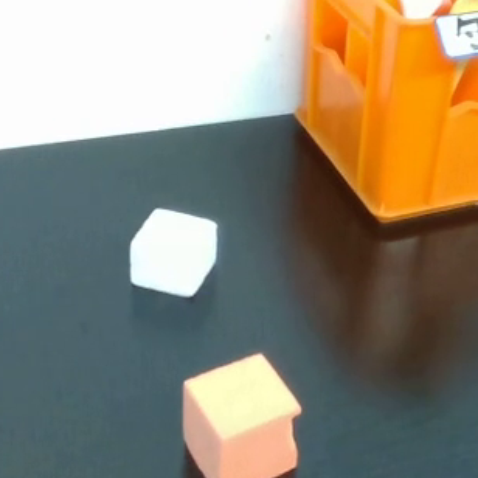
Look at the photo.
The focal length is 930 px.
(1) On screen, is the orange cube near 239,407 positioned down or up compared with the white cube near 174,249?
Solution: Down.
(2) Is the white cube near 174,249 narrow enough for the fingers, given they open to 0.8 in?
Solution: No.
